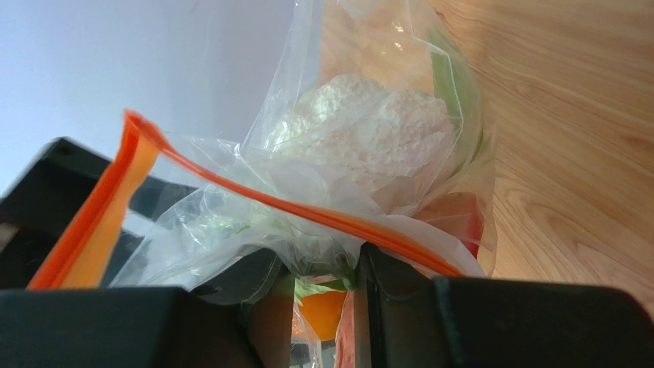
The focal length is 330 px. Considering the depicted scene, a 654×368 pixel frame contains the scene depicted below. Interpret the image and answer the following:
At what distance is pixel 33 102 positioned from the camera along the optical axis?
0.514m

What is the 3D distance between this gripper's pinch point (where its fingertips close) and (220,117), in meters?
0.538

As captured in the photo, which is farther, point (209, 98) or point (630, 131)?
point (209, 98)

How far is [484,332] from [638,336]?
0.014m

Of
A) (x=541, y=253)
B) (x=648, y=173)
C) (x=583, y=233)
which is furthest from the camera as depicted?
(x=541, y=253)

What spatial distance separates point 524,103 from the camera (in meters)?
0.221

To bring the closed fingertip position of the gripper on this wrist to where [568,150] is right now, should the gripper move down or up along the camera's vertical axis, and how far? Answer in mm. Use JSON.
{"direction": "up", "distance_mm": 37}

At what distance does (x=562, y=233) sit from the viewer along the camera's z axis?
21.1 cm

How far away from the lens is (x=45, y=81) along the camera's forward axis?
1.647 feet

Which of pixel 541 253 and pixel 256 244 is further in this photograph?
pixel 541 253

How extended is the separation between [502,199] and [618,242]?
0.077 metres

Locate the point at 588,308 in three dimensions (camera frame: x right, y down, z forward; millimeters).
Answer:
(26, 12, 32)

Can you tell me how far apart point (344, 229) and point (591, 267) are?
18.6 centimetres

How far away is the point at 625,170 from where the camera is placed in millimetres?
174

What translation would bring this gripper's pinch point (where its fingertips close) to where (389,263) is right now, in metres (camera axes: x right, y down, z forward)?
(0.019, 0.005, -0.060)

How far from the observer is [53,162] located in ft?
0.696

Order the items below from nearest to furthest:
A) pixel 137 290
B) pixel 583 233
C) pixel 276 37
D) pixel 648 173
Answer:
pixel 137 290
pixel 648 173
pixel 583 233
pixel 276 37

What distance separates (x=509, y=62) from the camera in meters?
0.228

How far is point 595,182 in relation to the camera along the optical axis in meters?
0.188

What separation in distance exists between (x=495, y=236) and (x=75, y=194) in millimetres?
311

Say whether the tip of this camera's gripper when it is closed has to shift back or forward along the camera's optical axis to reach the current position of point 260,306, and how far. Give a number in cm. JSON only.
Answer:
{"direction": "back", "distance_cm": 8.6}

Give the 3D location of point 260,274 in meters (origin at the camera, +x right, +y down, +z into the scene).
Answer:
(-0.016, 0.023, 0.083)

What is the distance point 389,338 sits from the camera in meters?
0.055

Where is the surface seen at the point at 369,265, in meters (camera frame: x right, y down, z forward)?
(0.013, 0.022, 0.089)

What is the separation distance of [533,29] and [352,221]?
0.197m

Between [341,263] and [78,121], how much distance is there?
622 mm

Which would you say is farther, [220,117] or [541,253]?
[220,117]
